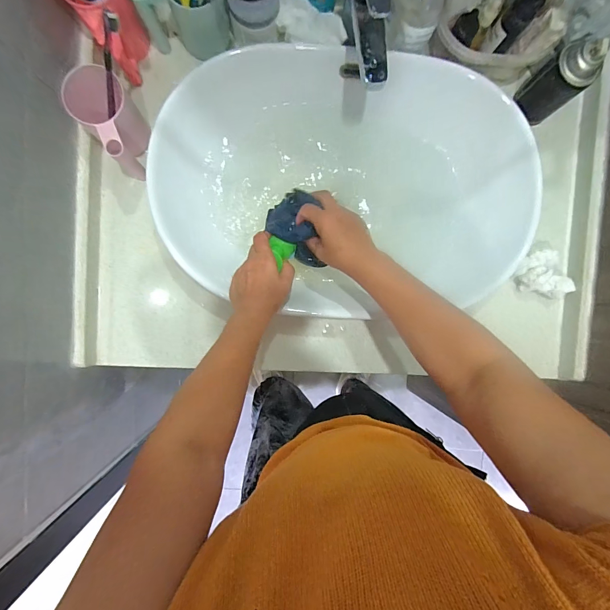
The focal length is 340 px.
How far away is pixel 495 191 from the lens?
1.791 feet

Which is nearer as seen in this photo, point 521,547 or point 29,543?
point 521,547

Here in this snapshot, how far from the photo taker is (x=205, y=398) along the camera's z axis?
32.2 centimetres

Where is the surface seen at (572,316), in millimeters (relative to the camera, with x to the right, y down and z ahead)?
(454, 22, 564)

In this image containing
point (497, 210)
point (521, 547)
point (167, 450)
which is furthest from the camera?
point (497, 210)

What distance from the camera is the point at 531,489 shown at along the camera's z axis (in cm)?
22.7

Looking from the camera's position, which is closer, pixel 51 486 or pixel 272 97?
pixel 51 486

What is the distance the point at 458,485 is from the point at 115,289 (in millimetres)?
540

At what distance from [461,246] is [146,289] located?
53.6 cm

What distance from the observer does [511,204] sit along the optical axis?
53.0 cm

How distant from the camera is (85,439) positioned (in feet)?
1.723

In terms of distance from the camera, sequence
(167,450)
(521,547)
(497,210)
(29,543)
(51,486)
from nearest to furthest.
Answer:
(521,547) < (167,450) < (29,543) < (51,486) < (497,210)

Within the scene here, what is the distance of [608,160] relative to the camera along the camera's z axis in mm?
547

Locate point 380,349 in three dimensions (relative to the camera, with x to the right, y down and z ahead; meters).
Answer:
(0.128, 0.077, 0.561)

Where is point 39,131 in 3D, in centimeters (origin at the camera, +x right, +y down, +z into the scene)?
(-32.9, -21.2, 44.0)

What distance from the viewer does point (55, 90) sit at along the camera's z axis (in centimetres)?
45.7

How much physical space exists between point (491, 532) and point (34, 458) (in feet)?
1.748

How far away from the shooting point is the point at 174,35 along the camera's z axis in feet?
1.815

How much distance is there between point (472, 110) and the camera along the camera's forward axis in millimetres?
540

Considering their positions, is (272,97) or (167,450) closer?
(167,450)

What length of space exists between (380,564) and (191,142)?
1.821 feet

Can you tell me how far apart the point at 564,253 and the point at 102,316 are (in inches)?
30.73

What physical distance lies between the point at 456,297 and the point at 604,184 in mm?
277
